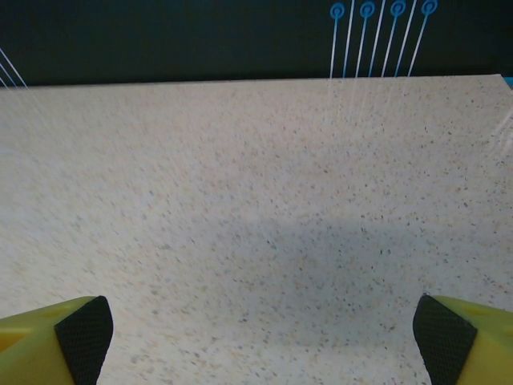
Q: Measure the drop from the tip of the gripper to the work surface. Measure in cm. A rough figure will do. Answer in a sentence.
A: The fingertips are 16 cm off the work surface.
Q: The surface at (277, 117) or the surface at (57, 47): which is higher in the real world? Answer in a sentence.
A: The one that's higher is the surface at (57, 47).
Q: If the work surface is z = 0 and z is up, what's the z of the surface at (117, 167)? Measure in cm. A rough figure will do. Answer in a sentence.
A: Measured up from the work surface, the surface at (117, 167) is at 0 cm.
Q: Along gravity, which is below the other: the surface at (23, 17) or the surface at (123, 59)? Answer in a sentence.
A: Of the surface at (23, 17) and the surface at (123, 59), the surface at (123, 59) is lower.
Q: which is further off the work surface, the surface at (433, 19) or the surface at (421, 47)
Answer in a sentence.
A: Of the surface at (433, 19) and the surface at (421, 47), the surface at (433, 19) is higher.
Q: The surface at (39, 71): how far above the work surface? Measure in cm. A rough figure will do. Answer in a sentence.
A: Relative to the work surface, the height of the surface at (39, 71) is 2 cm.
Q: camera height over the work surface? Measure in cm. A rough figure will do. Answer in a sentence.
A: The camera is 25 cm above the work surface.
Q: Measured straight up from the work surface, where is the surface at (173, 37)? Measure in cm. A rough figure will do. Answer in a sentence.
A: Measured up from the work surface, the surface at (173, 37) is at 6 cm.
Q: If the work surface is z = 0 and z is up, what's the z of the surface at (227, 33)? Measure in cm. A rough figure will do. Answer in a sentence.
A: Relative to the work surface, the height of the surface at (227, 33) is 6 cm.
